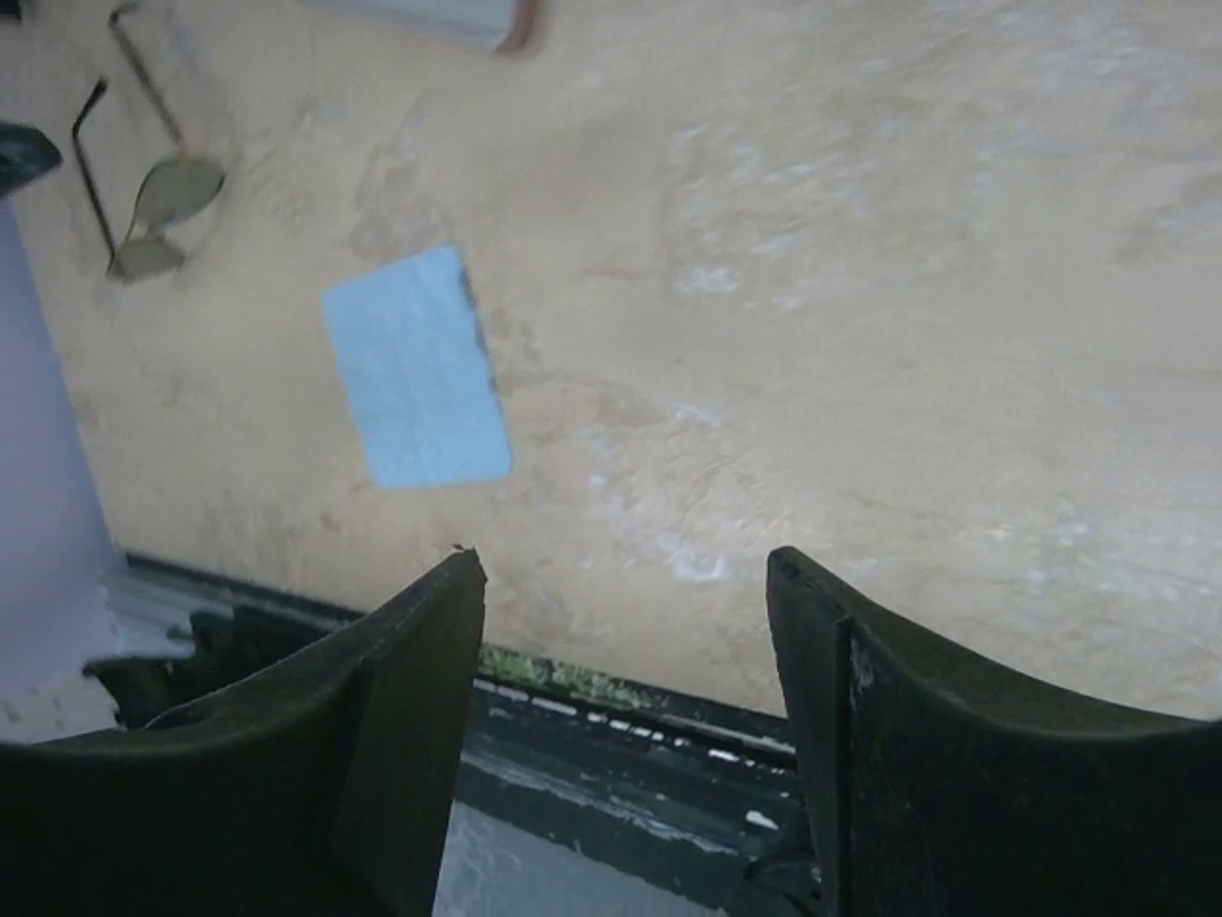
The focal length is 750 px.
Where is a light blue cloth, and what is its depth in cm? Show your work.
Position in the image: (401, 323)
Edge pixels: (386, 266), (446, 483)
Size in the image = √((446 - 386)² + (483 - 266)²) = 225 px
Real size ≈ 13.9 cm
Depth = focal length · real size / size in the image = 750 · 13.9 / 225 = 46.3 cm
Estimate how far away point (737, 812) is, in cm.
42.2
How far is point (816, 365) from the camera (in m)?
0.330
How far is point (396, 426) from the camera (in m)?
0.494
